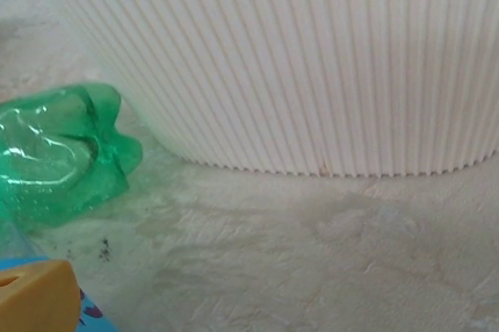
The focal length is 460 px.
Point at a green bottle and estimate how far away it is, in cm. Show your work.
Location: (27, 150)
Edge pixels: (18, 99), (45, 224)
Size in pixels = sqrt((45 - 18)**2 + (224 - 99)**2) = 128 px
Real size ~ 5.0 cm
Distance = focal length * real size / size in pixels = 460 * 5.0 / 128 = 18.0 cm
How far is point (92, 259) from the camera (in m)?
0.20
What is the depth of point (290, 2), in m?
0.12
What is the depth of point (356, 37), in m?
0.13
